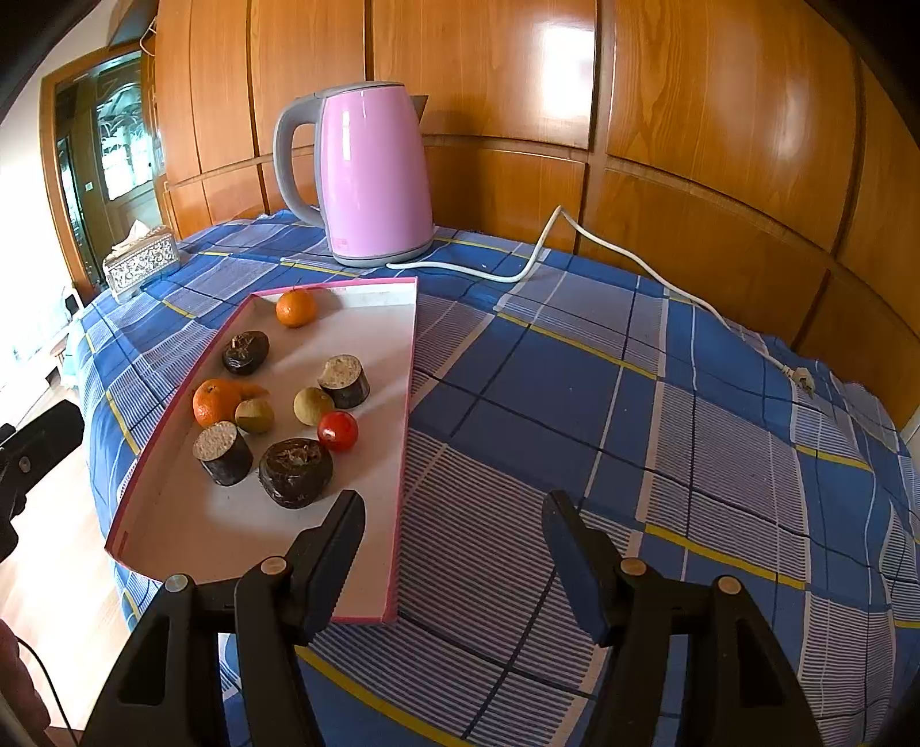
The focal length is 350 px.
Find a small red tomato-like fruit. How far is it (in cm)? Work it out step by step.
Location: (338, 430)
Edge pixels: (337, 409), (337, 452)
Span in pixels = 452 − 409 = 43 px
Real span ≈ 2.5 cm
Depth = focal length × real span / span in pixels = 350 × 2.5 / 43 = 20.3 cm
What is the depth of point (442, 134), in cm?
42.9
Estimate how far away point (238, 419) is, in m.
0.21
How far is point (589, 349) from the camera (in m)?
0.30
